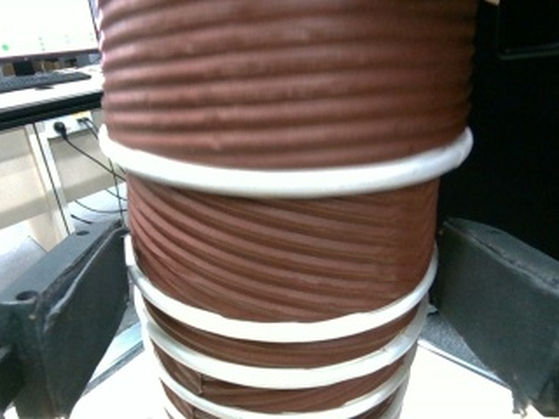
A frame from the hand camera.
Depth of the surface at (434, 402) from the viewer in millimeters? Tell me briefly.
I'd say 355 mm.
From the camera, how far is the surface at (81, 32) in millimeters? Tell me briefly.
Estimated at 1515 mm.
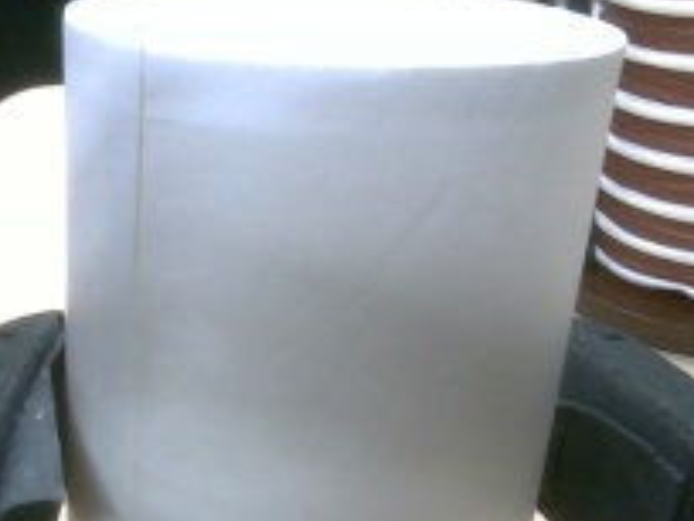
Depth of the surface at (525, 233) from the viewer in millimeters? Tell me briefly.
I'd say 66 mm.
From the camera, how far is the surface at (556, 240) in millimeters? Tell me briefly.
Estimated at 70 mm.
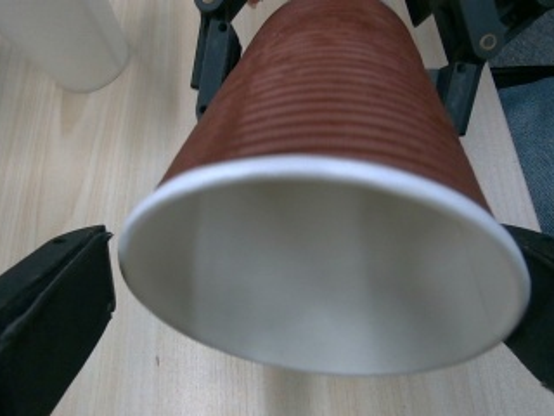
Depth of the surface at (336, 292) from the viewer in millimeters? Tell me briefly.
I'd say 112 mm.
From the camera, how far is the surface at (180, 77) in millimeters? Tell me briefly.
Estimated at 236 mm.
